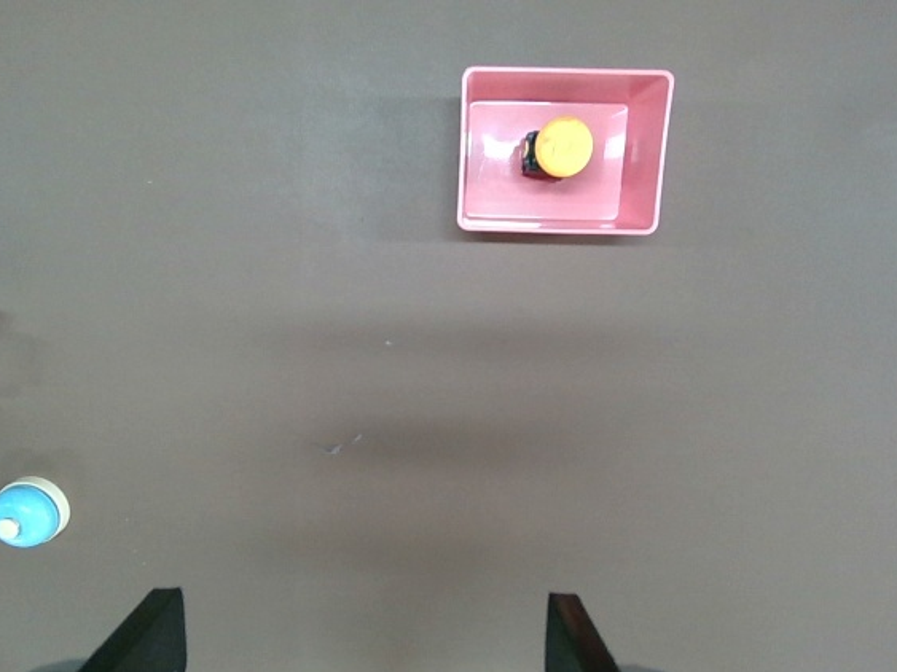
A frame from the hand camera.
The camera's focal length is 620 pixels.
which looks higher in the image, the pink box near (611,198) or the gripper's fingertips the pink box near (611,198)
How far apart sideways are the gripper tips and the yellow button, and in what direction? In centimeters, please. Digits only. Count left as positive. -11.5
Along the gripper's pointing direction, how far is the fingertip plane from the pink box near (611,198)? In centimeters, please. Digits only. 35.9
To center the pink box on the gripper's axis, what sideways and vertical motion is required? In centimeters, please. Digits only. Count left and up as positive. [-17.7, 17.2]
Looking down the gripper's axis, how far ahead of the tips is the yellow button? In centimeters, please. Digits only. 26.9
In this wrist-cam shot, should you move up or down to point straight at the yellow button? up
